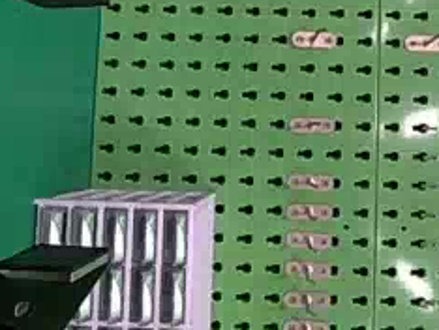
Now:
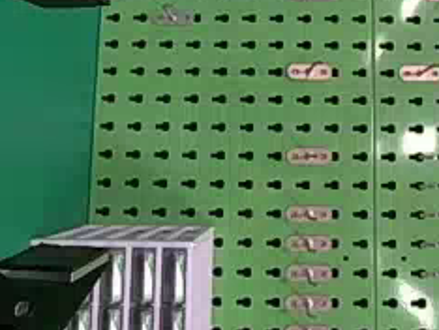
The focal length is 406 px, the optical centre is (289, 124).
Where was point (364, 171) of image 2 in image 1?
[367, 141]
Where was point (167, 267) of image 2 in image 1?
[169, 230]
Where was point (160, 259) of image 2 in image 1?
[161, 221]
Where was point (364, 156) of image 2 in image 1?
[367, 126]
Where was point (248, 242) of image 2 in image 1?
[249, 209]
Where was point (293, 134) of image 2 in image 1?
[296, 102]
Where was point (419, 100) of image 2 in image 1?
[424, 70]
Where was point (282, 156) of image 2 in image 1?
[284, 124]
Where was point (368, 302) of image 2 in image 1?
[368, 271]
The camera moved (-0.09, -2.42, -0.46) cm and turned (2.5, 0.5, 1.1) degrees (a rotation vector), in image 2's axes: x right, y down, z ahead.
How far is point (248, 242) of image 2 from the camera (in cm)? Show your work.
Same point in image 1: (249, 209)
Lens distortion: small
Corrected for the turn = (249, 209) rotated by (-2.5, -0.5, -1.1) degrees = (247, 229)
Parallax in y = 229 - 242 = -13 px
Pixels from centre = 229 - 124 = 105 px
Depth = (focal length × move down - pixels from centre × move ahead) / parallax = (406 × (-2.42) - 105 × (-0.46)) / (-13) = (-982.52 - (-48.3)) / (-13) = -934.22 / (-13) = 71.9 cm
